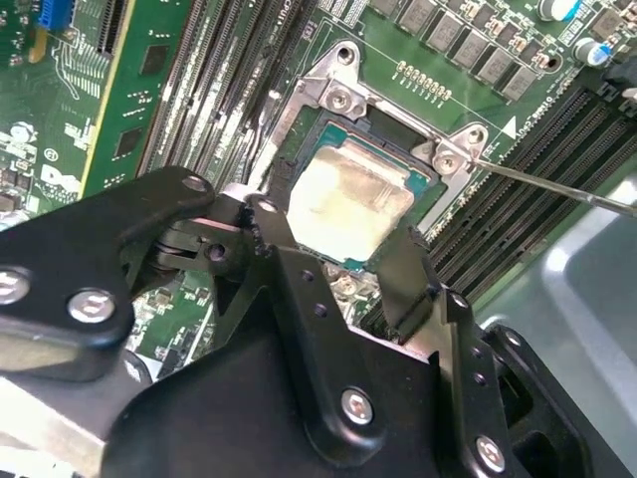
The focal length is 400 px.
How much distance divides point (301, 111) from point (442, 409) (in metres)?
0.10

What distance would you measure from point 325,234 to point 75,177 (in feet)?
0.34

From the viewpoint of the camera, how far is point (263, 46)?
12.9 centimetres

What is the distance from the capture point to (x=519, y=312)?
17.5 centimetres

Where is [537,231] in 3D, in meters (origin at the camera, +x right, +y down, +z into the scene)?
(0.092, -0.002, 0.164)

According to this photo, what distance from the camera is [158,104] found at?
13.6cm

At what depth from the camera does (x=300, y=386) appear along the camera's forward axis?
6.6 centimetres

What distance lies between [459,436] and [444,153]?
101 millimetres

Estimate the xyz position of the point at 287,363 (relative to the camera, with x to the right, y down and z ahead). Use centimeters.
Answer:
(-0.5, 2.3, 7.1)

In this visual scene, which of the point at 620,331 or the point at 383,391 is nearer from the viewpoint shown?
the point at 383,391

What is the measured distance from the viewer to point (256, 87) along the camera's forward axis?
13.6 centimetres

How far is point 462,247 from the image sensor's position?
0.17 meters

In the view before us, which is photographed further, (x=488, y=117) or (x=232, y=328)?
(x=488, y=117)

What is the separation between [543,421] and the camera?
0.09 meters

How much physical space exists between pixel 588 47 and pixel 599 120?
0.091 feet

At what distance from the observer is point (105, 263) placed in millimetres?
68

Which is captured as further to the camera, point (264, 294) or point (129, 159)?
point (129, 159)

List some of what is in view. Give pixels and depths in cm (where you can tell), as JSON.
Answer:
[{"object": "thin lever rod", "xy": [557, 190]}, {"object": "cpu", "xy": [347, 205], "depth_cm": 15.4}]
